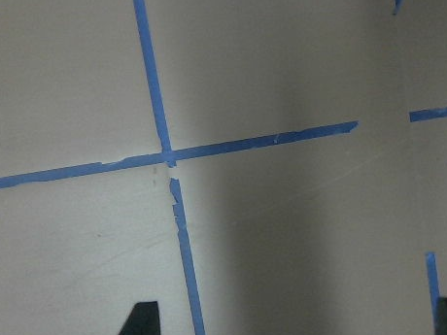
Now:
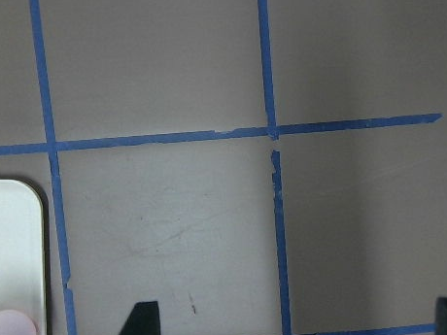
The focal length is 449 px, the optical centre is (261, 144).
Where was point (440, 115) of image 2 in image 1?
[356, 123]
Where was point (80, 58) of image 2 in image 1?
out of view
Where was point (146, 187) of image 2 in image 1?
[28, 234]
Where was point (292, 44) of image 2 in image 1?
[181, 57]
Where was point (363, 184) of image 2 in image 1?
[278, 207]
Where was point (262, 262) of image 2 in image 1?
[172, 306]
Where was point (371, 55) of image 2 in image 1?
[272, 63]
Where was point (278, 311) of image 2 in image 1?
out of view
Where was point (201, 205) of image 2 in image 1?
[95, 248]
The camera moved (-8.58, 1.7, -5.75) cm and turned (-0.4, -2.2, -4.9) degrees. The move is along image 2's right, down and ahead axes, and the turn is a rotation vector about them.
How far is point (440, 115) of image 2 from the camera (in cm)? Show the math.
Match in image 1: (356, 123)
Lens distortion: small
Without the rotation = (356, 123) rotated by (0.4, 2.2, 4.9) degrees = (376, 129)
Disparity in x = 376 - 440 = -64 px
Pixels from centre = 376 - 261 = 115 px
Depth = (focal length * move right - pixels from centre * move ahead) / disparity = (449 * (-8.58) - 115 * (-5.75)) / (-64) = (-3852.42 - (-661.25)) / (-64) = -3191.17 / (-64) = 49.9 cm
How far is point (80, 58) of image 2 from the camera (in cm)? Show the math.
Match in image 1: out of view, so can't triangulate
Depth ~ 48.0 cm
